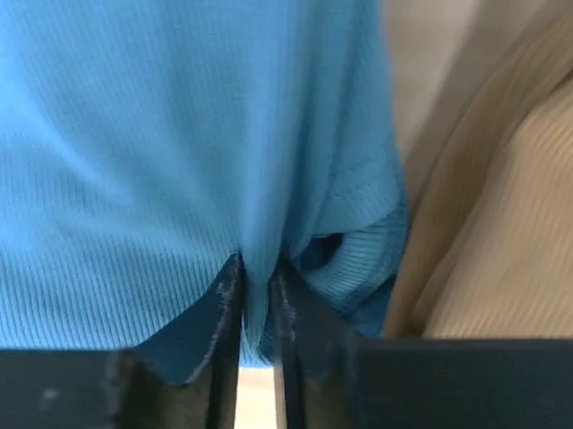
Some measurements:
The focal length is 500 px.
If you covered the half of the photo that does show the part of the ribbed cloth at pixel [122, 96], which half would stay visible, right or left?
right
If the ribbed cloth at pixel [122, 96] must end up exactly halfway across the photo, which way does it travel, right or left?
right
